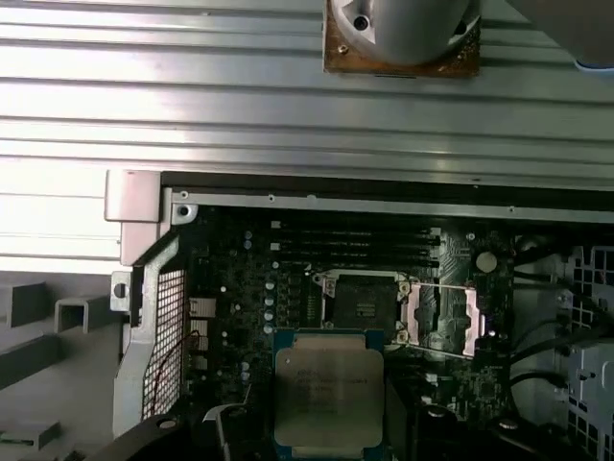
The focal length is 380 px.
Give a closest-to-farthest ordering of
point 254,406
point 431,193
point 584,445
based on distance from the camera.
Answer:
1. point 254,406
2. point 431,193
3. point 584,445

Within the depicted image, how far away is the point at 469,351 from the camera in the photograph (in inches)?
12.66

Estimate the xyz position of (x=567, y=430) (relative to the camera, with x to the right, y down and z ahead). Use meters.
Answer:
(0.253, 0.189, 0.363)

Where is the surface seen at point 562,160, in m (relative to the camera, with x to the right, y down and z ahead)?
(0.267, -0.076, 0.391)

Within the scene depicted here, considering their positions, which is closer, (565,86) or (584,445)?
(584,445)

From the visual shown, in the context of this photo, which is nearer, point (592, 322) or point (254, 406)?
point (254, 406)

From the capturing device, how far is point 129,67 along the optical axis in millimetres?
390

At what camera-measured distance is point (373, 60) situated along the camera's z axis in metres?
0.38

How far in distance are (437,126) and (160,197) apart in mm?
294

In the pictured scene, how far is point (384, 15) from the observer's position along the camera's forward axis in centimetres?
32.4

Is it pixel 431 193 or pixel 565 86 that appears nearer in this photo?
pixel 431 193

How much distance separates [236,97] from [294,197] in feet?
0.72

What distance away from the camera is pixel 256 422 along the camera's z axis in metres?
0.11

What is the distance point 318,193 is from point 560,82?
34.0cm

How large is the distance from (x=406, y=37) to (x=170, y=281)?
0.29m

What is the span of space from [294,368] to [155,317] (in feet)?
0.39

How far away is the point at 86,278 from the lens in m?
0.38

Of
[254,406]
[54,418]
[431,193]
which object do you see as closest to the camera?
[254,406]

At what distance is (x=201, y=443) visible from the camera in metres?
0.10

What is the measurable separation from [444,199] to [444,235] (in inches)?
6.23

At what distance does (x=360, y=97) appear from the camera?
1.284 feet

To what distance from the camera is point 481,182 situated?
0.39 meters

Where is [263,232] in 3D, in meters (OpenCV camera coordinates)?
(-0.039, -0.002, 0.361)
